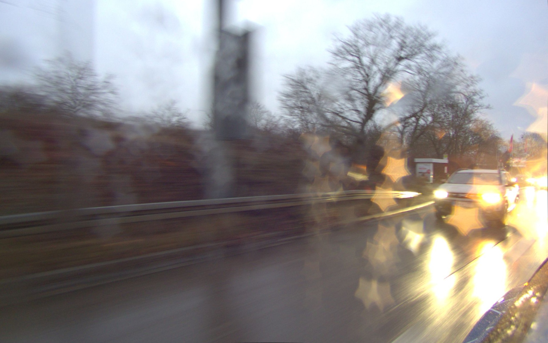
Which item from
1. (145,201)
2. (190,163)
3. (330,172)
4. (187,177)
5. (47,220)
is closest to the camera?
(47,220)

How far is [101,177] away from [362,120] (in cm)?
1702

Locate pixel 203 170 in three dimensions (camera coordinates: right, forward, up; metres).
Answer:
(-2.02, 8.60, -0.06)

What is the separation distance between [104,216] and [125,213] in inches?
12.7

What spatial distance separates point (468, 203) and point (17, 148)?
11.9 metres

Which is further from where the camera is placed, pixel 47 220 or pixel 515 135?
pixel 515 135

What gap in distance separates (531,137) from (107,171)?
90.2 meters

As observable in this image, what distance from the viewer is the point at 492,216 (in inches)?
308

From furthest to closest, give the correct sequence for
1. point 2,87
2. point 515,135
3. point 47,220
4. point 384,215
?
point 515,135, point 2,87, point 384,215, point 47,220

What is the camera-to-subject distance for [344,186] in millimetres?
10229

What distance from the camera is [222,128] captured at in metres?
7.45

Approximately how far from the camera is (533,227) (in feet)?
25.3

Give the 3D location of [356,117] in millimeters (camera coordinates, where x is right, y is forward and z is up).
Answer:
(5852, 19125, 3257)

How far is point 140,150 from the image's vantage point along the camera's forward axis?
27.3ft

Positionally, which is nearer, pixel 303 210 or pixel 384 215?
pixel 303 210

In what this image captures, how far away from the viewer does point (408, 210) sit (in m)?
10.9

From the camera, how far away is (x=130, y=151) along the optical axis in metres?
8.05

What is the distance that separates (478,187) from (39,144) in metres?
11.8

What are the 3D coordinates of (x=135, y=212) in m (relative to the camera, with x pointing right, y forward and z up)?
(-2.39, 5.01, -0.75)

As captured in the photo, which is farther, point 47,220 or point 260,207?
point 260,207

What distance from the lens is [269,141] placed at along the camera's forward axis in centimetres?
1741

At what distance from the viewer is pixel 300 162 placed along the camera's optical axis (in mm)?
10825

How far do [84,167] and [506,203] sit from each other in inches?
444
